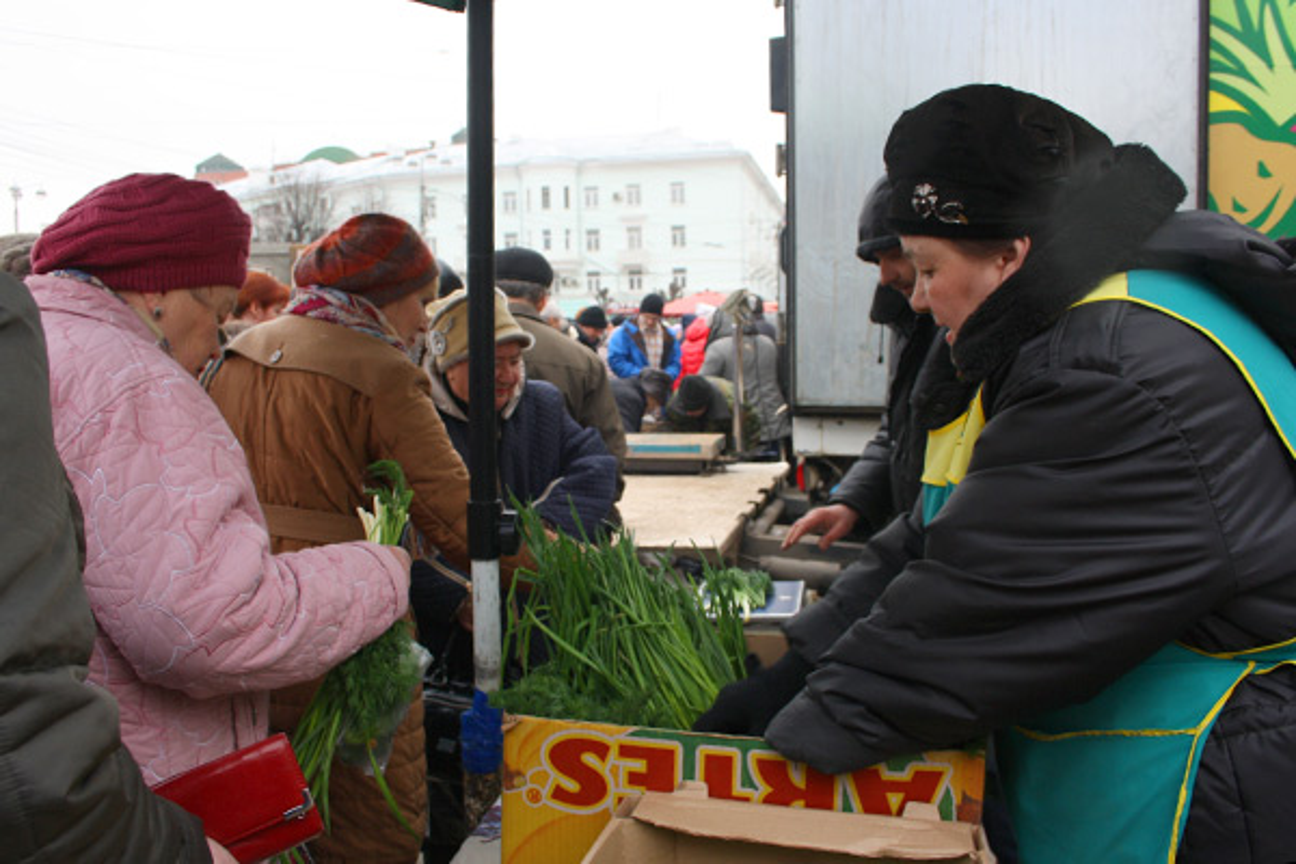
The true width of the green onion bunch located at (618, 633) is 0.3 meters.
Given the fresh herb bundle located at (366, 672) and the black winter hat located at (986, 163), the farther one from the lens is the fresh herb bundle.
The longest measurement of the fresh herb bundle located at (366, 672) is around 0.5 meters.
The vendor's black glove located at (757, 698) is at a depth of 1.7 meters.
